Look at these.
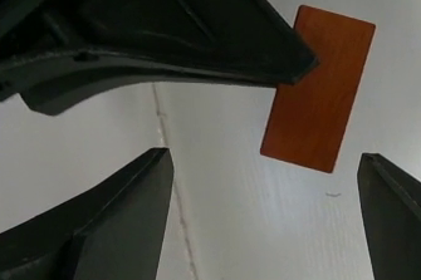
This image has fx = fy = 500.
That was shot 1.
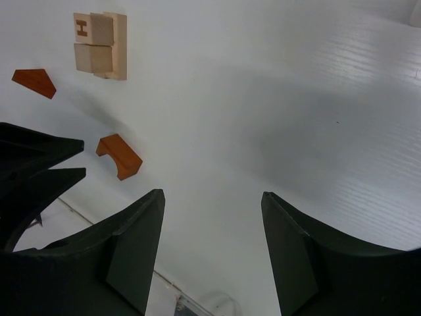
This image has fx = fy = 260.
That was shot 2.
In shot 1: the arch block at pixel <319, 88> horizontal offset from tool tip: 2.2 centimetres right
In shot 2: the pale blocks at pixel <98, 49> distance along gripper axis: 21.1 centimetres
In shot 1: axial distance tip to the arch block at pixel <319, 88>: 4.3 centimetres
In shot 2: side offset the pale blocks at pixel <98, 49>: 13.0 centimetres left
